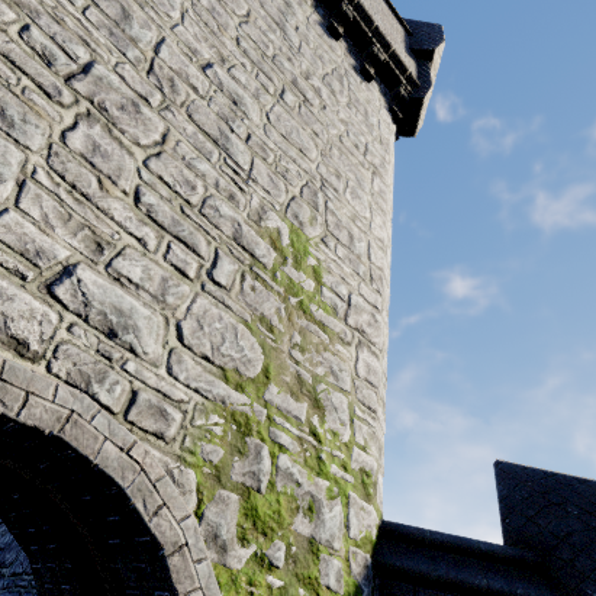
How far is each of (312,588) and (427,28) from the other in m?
13.3

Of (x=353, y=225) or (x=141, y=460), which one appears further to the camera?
(x=353, y=225)

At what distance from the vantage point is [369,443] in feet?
15.5

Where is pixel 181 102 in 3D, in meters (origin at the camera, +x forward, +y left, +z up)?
(4.68, 1.19, 1.95)

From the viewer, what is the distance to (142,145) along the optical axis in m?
3.98

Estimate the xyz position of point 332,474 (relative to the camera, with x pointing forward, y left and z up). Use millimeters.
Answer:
(4108, -292, -1585)

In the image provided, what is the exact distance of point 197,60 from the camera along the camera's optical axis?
523cm

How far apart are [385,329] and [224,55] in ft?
12.9

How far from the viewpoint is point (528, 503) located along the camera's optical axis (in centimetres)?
483

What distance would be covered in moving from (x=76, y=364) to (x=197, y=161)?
250cm

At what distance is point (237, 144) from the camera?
5137mm

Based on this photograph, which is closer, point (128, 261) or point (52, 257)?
point (52, 257)

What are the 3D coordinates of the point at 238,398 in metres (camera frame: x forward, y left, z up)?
(3.62, 0.49, -0.80)

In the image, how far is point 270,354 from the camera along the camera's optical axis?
413 cm

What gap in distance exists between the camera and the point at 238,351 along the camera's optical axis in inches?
151

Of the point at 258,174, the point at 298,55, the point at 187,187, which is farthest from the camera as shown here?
the point at 298,55

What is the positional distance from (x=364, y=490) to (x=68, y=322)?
3.09 metres

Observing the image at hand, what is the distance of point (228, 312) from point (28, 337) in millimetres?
1707

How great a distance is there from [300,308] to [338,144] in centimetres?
351

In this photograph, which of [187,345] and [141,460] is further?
[187,345]

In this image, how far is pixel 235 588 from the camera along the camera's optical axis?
9.55 feet

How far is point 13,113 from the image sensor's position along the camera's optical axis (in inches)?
122

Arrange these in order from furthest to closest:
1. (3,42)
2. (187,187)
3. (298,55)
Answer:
(298,55) → (187,187) → (3,42)
